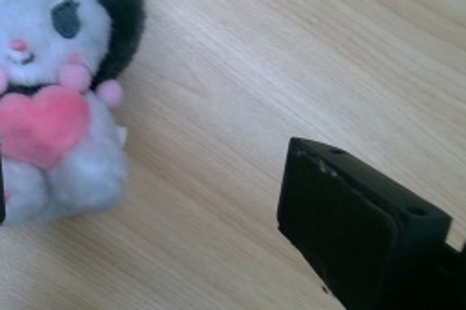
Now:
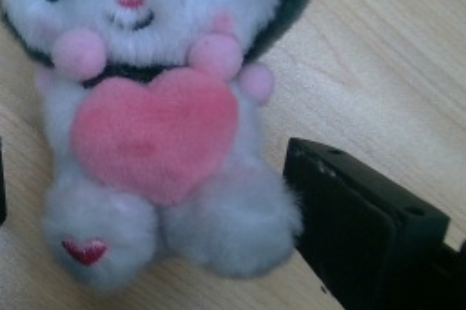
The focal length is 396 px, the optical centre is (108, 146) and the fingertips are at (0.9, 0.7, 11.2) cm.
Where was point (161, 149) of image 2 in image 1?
[36, 132]
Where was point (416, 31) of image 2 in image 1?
[246, 54]
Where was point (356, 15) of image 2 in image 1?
[205, 47]
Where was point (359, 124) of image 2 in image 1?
[211, 119]
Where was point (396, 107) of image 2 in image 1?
[234, 105]
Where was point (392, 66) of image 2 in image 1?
[230, 78]
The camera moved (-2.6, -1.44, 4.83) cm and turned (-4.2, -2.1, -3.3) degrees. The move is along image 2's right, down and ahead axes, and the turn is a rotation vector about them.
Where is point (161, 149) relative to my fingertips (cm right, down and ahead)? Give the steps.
In image 1: (36, 132)
Lens distortion: small
Corrected for the turn = (36, 132) rotated by (4.2, 2.1, 3.3) degrees = (52, 99)
Parallax in x = 52 - 161 = -109 px
Pixels from centre = 52 - 108 = -56 px
Depth = (focal length · move right - pixels from centre · move ahead) / parallax = (396 · (-2.6) - (-56) · 4.83) / (-109) = (-1029.6 - (-270.48)) / (-109) = -759.12 / (-109) = 7.0 cm
Right of the camera = (x - centre x) · depth / focal length = (161 - 108) · 7.0 / 396 = 0.9 cm
Down from the camera = (y - centre y) · depth / focal length = (149 - 146) · 7.0 / 396 = 0.1 cm
From the fingertips = (right, down, depth) - fingertips = (0.9, 0.1, 7.0) - (0.9, 0.7, 11.2) = (0.0, -0.6, -4.2) cm
Between the fingers? no
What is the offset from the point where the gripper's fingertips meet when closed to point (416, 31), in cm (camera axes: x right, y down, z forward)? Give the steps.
In image 1: (246, 54)
Lens distortion: small
Corrected for the turn = (246, 54) rotated by (4.2, 2.1, 3.3) degrees = (272, 30)
Parallax in x = 272 - 416 = -144 px
Pixels from centre = 272 - 108 = 164 px
Depth = (focal length · move right - pixels from centre · move ahead) / parallax = (396 · (-2.6) - 164 · 4.83) / (-144) = (-1029.6 - 792.12) / (-144) = -1821.72 / (-144) = 12.7 cm
Right of the camera = (x - centre x) · depth / focal length = (416 - 108) · 12.7 / 396 = 9.9 cm
Down from the camera = (y - centre y) · depth / focal length = (31 - 146) · 12.7 / 396 = -3.7 cm
From the fingertips = (right, down, depth) - fingertips = (9.9, -3.7, 12.7) - (0.9, 0.7, 11.2) = (9.0, -4.4, 1.5) cm
Between the fingers? no
